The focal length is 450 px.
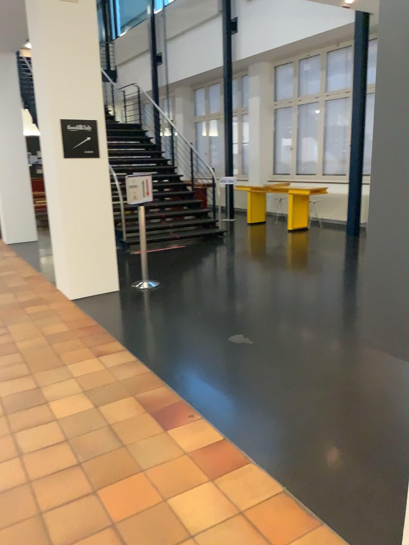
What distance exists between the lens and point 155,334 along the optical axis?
4.13 m

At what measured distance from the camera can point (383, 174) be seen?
1.42m

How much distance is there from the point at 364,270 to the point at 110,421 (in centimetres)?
187

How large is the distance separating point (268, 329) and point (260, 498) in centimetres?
211

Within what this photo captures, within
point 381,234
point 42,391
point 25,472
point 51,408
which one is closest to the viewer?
point 381,234

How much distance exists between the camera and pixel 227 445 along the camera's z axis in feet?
8.07

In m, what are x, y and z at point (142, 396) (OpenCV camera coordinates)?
(-0.41, 0.86, 3.01)

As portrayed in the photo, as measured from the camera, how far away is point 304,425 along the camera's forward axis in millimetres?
2619

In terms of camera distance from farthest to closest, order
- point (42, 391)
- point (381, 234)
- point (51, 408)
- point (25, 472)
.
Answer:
point (42, 391) → point (51, 408) → point (25, 472) → point (381, 234)

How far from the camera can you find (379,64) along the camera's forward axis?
141 cm

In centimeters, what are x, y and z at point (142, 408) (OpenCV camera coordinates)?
(-38, 90, 285)

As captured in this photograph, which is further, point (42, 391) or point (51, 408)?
point (42, 391)

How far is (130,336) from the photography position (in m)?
4.11

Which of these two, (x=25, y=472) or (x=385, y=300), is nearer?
(x=385, y=300)

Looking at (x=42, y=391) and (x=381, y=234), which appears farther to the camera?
(x=42, y=391)

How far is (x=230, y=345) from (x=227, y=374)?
1.80ft

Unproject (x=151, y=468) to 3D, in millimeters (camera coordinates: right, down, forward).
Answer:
(-265, 1023, 2293)

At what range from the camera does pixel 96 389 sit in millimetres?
3119

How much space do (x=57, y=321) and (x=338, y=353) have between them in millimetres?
2669

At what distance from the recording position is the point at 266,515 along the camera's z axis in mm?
1971

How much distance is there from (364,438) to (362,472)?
0.30m

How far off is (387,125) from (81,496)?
6.64 ft

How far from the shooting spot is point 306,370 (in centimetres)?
331
